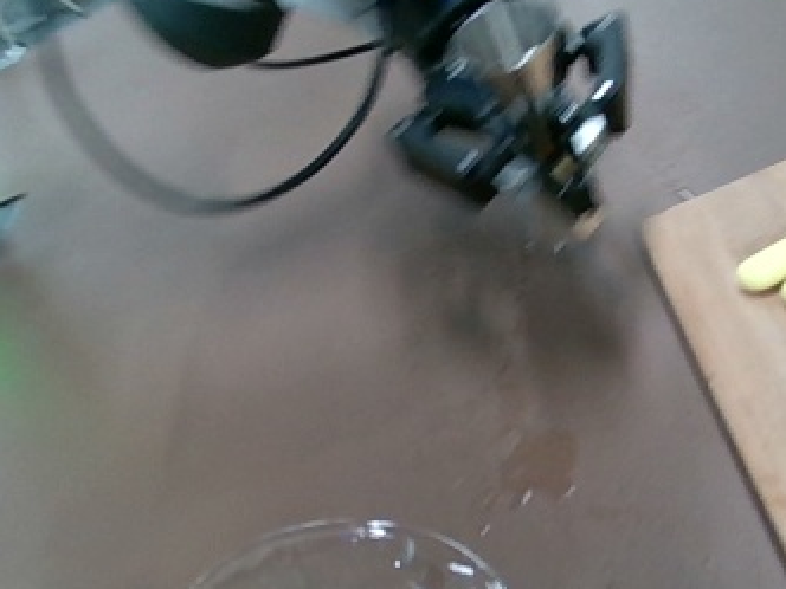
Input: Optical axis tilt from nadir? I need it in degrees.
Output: 56
